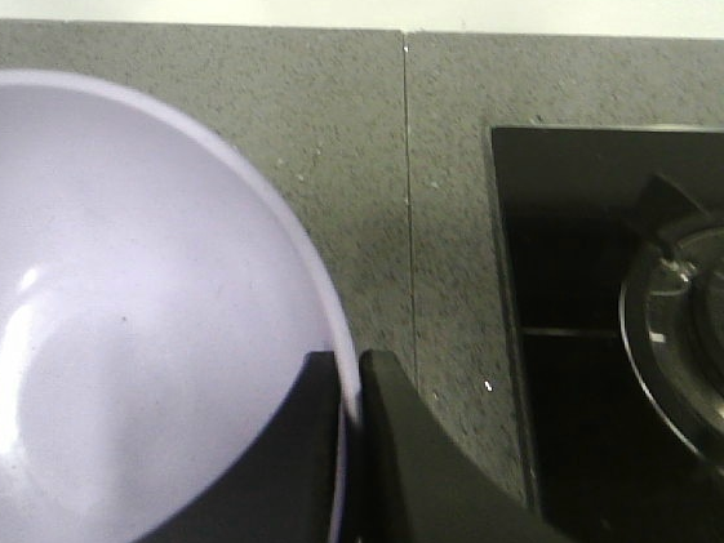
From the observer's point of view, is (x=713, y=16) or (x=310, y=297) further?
(x=713, y=16)

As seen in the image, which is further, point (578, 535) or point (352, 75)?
point (352, 75)

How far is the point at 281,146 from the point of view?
44.6cm

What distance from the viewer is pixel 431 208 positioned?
42.1cm

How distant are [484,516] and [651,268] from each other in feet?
1.165

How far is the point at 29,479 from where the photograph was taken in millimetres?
155

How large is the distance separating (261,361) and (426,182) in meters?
0.304

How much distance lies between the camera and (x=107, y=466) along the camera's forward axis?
0.512 feet

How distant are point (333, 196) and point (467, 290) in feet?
0.354

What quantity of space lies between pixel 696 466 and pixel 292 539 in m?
0.331

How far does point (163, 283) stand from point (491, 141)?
1.113ft

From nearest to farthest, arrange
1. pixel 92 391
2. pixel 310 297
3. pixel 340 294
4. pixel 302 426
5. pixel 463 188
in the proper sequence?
pixel 302 426, pixel 310 297, pixel 92 391, pixel 340 294, pixel 463 188

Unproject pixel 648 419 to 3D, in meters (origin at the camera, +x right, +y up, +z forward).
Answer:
(0.150, -0.078, 0.348)

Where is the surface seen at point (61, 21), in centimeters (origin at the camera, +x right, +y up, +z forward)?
(-24.0, 20.1, 51.0)

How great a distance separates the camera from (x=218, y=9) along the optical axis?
498mm

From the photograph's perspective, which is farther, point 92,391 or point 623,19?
point 623,19

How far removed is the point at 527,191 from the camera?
16.66 inches

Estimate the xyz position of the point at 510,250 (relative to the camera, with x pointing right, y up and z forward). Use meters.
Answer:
(0.092, 0.013, 0.401)

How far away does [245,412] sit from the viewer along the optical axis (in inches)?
5.82

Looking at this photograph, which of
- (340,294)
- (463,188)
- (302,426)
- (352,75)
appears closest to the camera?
(302,426)

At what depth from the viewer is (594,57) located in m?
0.491

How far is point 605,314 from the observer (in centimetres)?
37.8

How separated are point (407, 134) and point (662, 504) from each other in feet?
0.889
